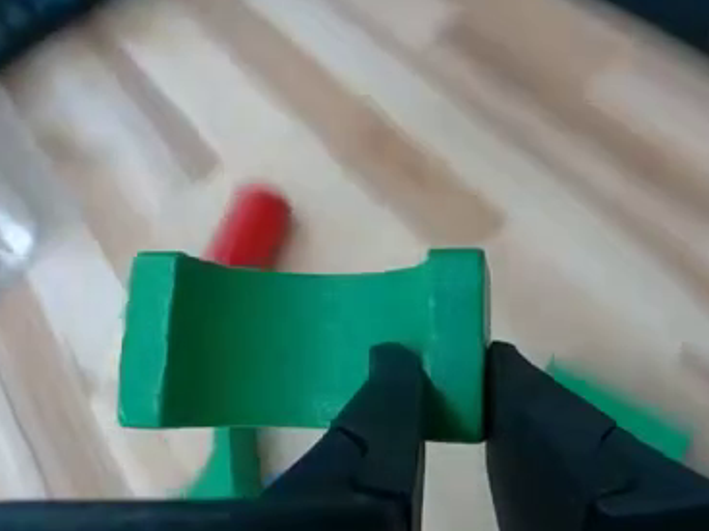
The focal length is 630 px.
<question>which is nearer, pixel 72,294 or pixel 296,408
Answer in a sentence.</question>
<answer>It looks like pixel 296,408 is nearer.</answer>
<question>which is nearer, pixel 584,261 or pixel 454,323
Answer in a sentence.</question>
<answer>It looks like pixel 454,323 is nearer.</answer>
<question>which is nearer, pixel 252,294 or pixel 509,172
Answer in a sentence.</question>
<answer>It looks like pixel 252,294 is nearer.</answer>
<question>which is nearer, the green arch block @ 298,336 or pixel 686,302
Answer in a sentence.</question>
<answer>It looks like the green arch block @ 298,336 is nearer.</answer>
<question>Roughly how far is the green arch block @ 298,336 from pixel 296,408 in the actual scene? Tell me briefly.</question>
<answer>Around 0.013 metres, point to point.</answer>
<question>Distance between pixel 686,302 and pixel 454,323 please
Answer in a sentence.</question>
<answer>I'd say 0.214 metres.</answer>
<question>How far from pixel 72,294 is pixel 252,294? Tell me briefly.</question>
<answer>About 0.278 metres.</answer>
